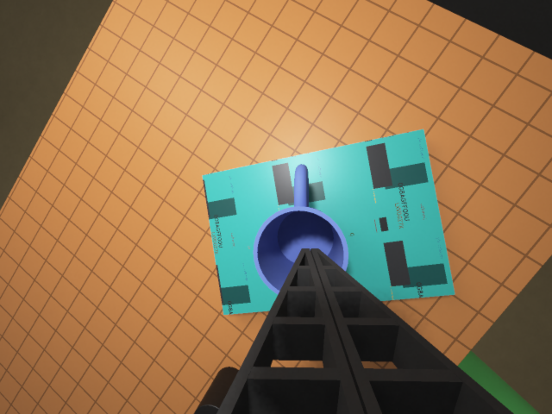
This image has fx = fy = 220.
For this image, determine the depth of the mug near (296, 236). Use centimetres. -> Maybe 24.1 cm.
Guess how far the surface at (348, 117) is from the lens. Use centimetres. -> Somewhere near 25.5 cm.
Tell me how far into the scene the cylinder near (216, 391) sits, measured from the camera. Use centimetres. -> 24.1 cm or so.
Estimate the camera's range to the book near (357, 197). Use centimetres. -> The depth is 23.3 cm.
If I drew a straight line from the cylinder near (216, 391) to the mug near (296, 236), how long would it be in centimetres? -> Just about 18.9 cm.
